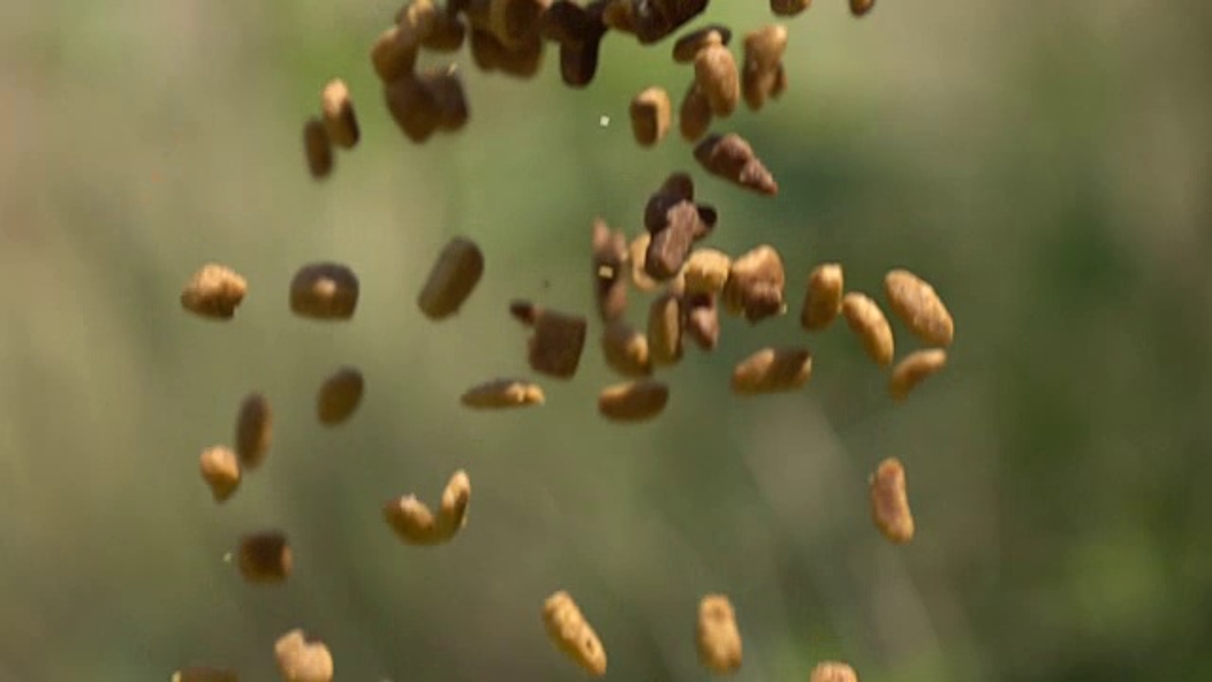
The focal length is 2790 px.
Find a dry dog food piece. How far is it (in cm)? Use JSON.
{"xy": [608, 271], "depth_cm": 46.8}
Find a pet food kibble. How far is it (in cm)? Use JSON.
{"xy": [891, 502], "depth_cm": 46.5}
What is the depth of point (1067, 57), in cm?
59.6
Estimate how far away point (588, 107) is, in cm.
58.6
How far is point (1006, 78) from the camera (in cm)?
60.0
